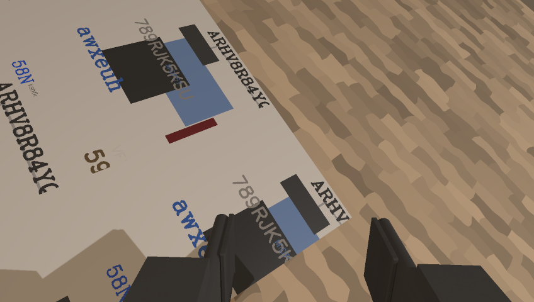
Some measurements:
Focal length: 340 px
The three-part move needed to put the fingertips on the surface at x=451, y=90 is 11.9 centimetres to the right, 2.4 centimetres up and 15.7 centimetres forward.
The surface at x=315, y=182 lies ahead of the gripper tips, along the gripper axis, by 6.9 centimetres.
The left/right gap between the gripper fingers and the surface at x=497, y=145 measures 14.3 centimetres to the right.
